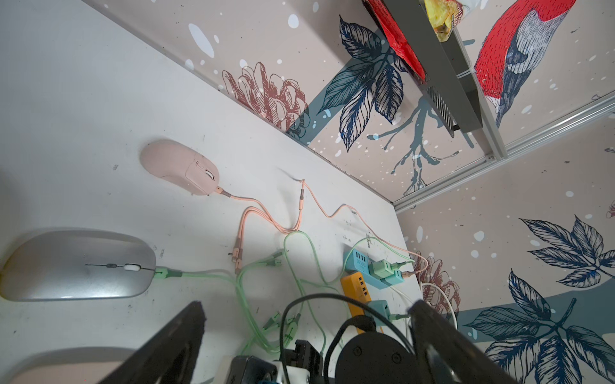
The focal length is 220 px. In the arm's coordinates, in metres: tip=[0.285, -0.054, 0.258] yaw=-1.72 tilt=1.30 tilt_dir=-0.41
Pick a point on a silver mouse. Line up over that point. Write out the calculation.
Silver mouse: at (77, 265)
Going straight down, the gripper lands at: (148, 358)
Gap right in the image ≈ -0.096 m
Gap up in the image ≈ 0.062 m
Image right, in the arm's axes = (cos(yaw), sin(yaw)) = (cos(-1.72), sin(-1.72)) = (-0.149, -0.989)
Image up, in the arm's axes = (-sin(yaw), cos(yaw)) = (0.989, -0.149)
Move = gap right × image right + gap up × image up = -0.096 × (-0.149, -0.989) + 0.062 × (0.989, -0.149) = (0.076, 0.086) m
Target = tip + move = (0.285, -0.054) + (0.076, 0.086) = (0.361, 0.032) m
Length of the move = √(0.076² + 0.086²) = 0.115 m
Lined up before the move (within 0.02 m)? 0.115 ≥ 0.02, so no
